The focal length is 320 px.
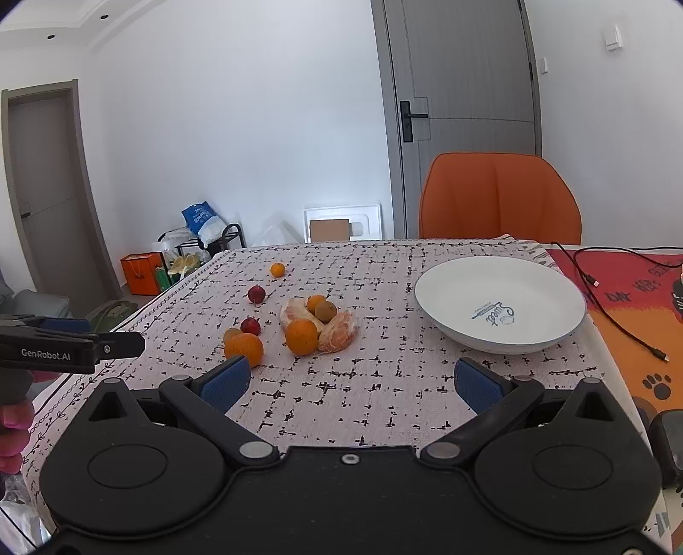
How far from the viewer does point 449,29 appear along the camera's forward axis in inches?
50.06

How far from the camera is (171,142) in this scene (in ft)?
6.05

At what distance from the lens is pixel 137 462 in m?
0.04

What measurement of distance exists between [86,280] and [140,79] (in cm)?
170.3

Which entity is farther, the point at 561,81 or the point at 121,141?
the point at 121,141

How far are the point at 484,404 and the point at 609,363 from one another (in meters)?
0.25

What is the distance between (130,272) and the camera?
2239 mm

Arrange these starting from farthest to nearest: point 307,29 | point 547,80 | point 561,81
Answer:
1. point 307,29
2. point 547,80
3. point 561,81

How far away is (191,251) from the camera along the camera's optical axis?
2023 mm

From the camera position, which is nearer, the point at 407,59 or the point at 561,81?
the point at 561,81

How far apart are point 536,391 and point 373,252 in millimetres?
519

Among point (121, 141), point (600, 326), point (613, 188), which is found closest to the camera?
point (600, 326)

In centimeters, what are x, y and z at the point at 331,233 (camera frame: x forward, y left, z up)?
(188.4, 11.6, 29.0)

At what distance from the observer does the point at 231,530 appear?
3.5 cm

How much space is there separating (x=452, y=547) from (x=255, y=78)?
6.866ft

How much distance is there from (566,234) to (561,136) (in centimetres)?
85.3

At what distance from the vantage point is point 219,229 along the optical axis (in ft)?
6.39

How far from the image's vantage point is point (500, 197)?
81.1 centimetres

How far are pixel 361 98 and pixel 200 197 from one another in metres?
1.27

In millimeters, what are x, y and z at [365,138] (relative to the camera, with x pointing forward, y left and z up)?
(1657, -79, 805)

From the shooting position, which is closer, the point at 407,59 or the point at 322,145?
the point at 407,59

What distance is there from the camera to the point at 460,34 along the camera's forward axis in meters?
1.27

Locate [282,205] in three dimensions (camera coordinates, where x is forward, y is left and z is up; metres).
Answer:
(1.929, 0.427, 0.477)
